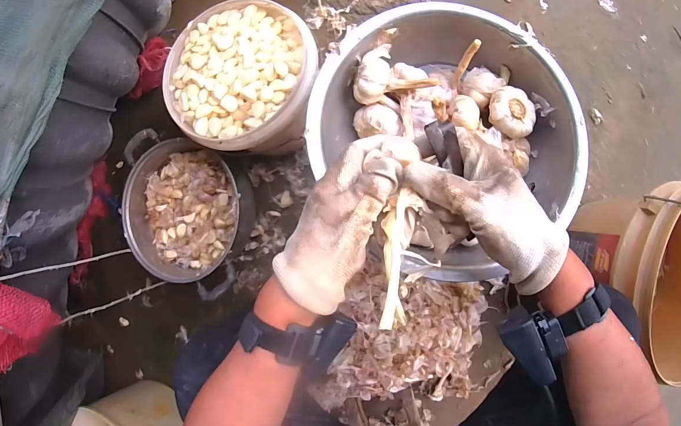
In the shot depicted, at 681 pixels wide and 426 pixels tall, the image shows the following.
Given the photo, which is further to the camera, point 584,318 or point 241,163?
point 241,163

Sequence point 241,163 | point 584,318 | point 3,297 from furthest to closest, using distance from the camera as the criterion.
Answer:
point 241,163 → point 3,297 → point 584,318

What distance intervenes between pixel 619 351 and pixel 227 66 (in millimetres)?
624

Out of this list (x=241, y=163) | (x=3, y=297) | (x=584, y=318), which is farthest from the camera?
(x=241, y=163)

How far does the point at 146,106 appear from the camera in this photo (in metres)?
0.824

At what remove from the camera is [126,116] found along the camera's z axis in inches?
32.58

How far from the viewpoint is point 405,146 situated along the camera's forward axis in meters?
0.280

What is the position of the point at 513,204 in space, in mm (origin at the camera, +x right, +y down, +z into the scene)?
(124, -8, 236)

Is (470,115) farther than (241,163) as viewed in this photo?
No

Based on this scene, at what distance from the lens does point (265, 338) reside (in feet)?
0.859

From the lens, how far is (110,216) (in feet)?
2.748

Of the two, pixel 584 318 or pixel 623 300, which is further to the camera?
pixel 623 300

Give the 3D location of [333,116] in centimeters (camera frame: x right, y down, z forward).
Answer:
(-0.8, -11.2, 40.7)

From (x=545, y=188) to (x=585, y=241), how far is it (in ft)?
0.932

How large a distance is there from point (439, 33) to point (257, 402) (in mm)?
451

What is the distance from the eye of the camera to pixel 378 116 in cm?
40.3

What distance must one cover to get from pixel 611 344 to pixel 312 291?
253mm

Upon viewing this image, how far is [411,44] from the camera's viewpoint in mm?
421

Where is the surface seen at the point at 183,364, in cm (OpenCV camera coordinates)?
(-16.3, 15.7, 32.6)

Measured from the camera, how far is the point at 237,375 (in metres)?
0.262

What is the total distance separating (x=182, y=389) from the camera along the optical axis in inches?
12.22

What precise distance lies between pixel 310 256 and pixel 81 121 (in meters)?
0.459

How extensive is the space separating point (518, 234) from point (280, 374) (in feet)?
0.713
